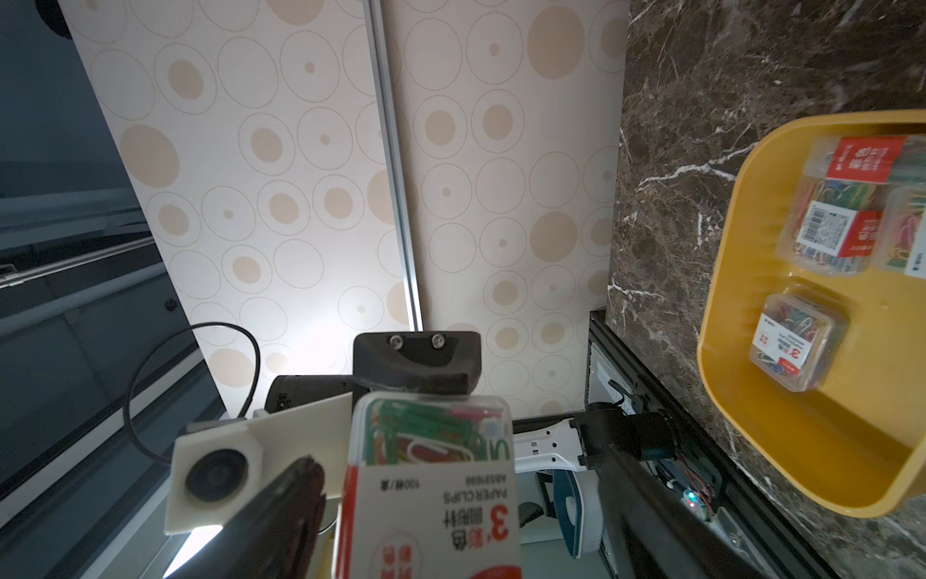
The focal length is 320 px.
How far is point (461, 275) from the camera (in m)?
0.727
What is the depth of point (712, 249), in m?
0.393
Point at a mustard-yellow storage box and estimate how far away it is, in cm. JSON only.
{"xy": [802, 451], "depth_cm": 26.3}
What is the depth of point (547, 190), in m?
0.673
